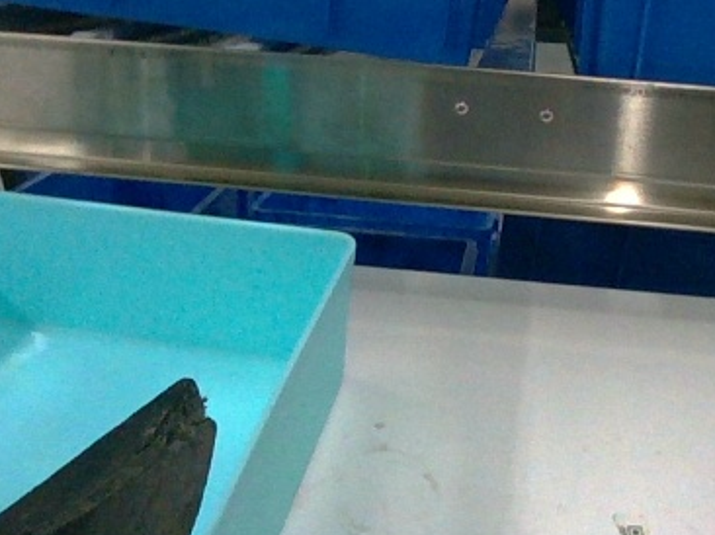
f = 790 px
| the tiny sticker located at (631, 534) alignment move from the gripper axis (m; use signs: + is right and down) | (0.08, 0.28) |
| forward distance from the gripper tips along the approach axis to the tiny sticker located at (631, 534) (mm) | 205 |
